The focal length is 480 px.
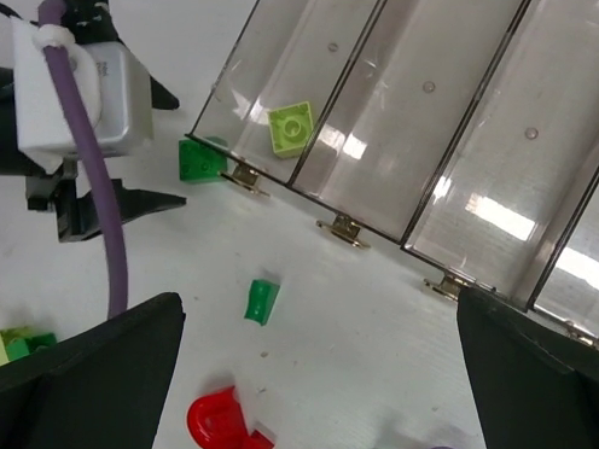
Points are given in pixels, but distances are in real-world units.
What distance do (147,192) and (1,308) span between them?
0.23 meters

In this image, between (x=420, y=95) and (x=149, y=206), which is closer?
(x=149, y=206)

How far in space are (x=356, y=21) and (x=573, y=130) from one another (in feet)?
0.57

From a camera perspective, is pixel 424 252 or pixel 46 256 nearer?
pixel 424 252

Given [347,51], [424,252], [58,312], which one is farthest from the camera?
[58,312]

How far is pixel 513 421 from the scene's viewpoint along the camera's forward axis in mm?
99

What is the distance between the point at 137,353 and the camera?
11.8 centimetres

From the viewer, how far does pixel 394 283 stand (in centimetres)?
33.6

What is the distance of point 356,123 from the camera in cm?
35.3

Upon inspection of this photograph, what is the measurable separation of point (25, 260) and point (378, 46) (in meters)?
0.34

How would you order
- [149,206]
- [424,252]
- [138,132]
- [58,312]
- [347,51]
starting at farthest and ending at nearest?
[58,312]
[347,51]
[424,252]
[149,206]
[138,132]

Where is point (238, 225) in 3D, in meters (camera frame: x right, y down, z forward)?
(-0.047, 0.001, 0.375)

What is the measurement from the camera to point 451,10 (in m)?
0.34

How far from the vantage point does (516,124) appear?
1.049ft

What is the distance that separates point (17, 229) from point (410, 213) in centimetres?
34.0

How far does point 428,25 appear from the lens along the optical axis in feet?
1.13

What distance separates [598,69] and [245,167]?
0.25 metres

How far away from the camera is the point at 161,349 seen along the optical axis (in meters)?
0.13

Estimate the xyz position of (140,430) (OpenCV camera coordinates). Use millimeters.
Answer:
(-39, 51, 120)

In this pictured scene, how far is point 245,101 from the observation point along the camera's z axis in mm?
377

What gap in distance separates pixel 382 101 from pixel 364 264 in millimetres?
120

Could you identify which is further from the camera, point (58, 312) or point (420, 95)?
point (58, 312)

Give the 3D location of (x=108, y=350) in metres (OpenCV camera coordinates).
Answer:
(-0.041, 0.027, 0.104)
